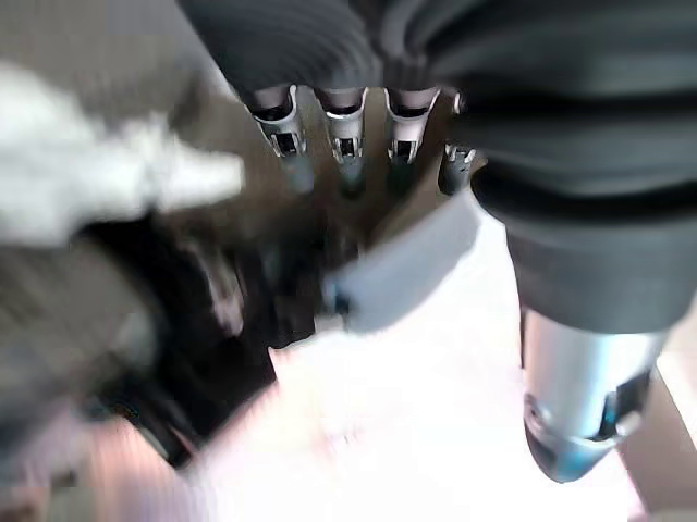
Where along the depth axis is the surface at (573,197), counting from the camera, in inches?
2.2 in
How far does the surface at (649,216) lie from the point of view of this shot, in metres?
0.051 m
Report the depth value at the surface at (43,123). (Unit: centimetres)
14.4 cm
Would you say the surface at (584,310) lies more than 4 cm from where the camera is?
Yes
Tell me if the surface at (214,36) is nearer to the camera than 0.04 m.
No
